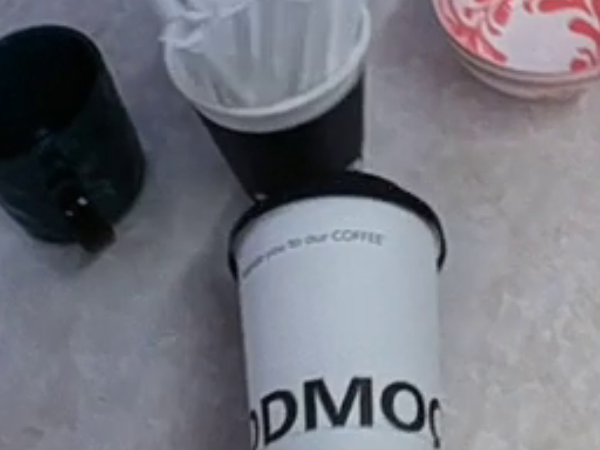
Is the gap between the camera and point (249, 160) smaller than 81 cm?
Yes.
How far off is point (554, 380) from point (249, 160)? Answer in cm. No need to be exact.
About 17 cm.
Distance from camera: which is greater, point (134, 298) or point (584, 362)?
Point (134, 298).
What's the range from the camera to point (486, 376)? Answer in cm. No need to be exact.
About 36 cm.
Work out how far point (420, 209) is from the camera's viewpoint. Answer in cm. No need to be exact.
About 33 cm.
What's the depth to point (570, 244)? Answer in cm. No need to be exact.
About 39 cm.
